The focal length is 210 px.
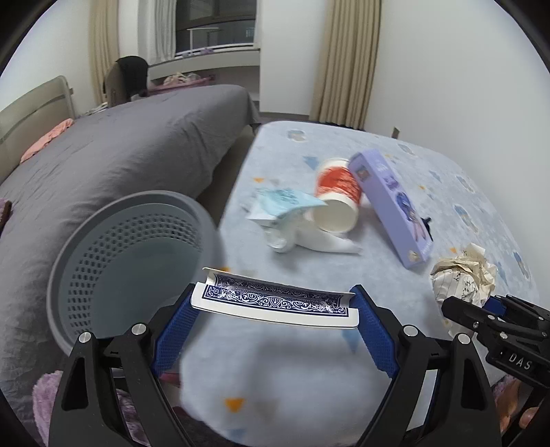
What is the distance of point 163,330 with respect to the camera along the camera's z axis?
69 mm

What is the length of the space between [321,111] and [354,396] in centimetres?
209.5

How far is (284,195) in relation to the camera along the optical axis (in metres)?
0.214

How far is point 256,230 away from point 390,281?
0.173 m

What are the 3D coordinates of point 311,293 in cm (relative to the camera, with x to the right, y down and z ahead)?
(1.9, 3.3, 10.6)

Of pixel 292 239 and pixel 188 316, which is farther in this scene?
pixel 292 239

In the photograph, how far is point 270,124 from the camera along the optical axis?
21.59 inches

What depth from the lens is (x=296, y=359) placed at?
0.156 meters

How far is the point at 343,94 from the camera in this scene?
61.65 inches

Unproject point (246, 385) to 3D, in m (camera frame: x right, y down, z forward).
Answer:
(-0.024, 0.127, 0.137)

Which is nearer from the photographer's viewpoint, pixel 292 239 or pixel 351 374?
pixel 351 374

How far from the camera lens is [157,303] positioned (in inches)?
15.63

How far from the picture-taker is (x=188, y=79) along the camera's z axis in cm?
176.3

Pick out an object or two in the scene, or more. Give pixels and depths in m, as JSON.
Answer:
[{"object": "playing card", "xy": [275, 302], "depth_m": 0.100}, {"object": "grey perforated basket", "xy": [113, 261], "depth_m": 0.294}]

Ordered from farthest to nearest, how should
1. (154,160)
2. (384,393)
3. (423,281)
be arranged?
1. (154,160)
2. (423,281)
3. (384,393)

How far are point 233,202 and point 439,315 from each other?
312mm

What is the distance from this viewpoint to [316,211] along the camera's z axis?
24.1cm

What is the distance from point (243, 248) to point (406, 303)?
7.81 inches
